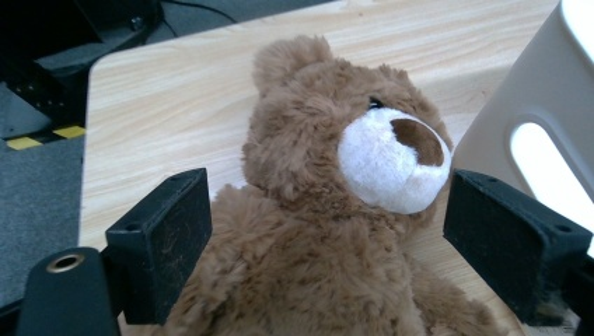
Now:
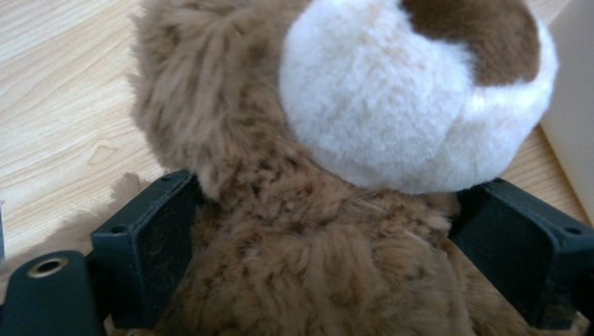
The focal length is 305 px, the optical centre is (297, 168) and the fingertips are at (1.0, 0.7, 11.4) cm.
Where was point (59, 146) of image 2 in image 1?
[134, 172]
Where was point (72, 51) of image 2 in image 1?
[153, 108]
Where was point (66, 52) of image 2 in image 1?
[149, 109]
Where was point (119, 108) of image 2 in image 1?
[183, 151]
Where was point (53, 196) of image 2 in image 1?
[125, 207]
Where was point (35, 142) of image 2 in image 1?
[116, 167]
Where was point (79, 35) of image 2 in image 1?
[160, 99]
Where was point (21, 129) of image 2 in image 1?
[106, 157]
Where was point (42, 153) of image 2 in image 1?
[120, 175]
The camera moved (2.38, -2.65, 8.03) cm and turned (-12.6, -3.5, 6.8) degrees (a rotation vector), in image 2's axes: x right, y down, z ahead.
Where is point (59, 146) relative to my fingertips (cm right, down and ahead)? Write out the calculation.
In image 1: (134, 172)
Lens distortion: small
Corrected for the turn = (134, 172) rotated by (12.6, 3.5, -6.8) degrees = (153, 123)
Parallax in x = 153 - 59 = 94 px
Pixels from centre = 153 - 297 = -144 px
Depth = (focal length * move right - pixels from centre * move ahead) / parallax = (305 * 2.38 - (-144) * 8.03) / 94 = (725.9 - (-1156.32)) / 94 = 1882.22 / 94 = 20.0 cm
Right of the camera = (x - centre x) * depth / focal length = (59 - 297) * 20.0 / 305 = -15.6 cm
Down from the camera = (y - centre y) * depth / focal length = (146 - 168) * 20.0 / 305 = -1.4 cm
From the fingertips = (right, down, depth) - fingertips = (-15.6, -1.4, 20.0) - (1.0, 0.7, 11.4) = (-16.6, -2.1, 8.6) cm
Would the fingertips close on that exact spot? no
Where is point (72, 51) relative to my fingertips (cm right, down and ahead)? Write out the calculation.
In image 1: (153, 108)
Lens distortion: small
Corrected for the turn = (153, 108) rotated by (12.6, 3.5, -6.8) degrees = (157, 55)
Parallax in x = 157 - 72 = 85 px
Pixels from centre = 157 - 297 = -140 px
Depth = (focal length * move right - pixels from centre * move ahead) / parallax = (305 * 2.38 - (-140) * 8.03) / 85 = (725.9 - (-1124.2)) / 85 = 1850.1 / 85 = 21.8 cm
Right of the camera ~ -16.3 cm
Down from the camera ~ -8.5 cm
From the fingertips = (right, down, depth) - fingertips = (-16.3, -8.5, 21.8) - (1.0, 0.7, 11.4) = (-17.3, -9.2, 10.4) cm
Would the fingertips close on that exact spot? no
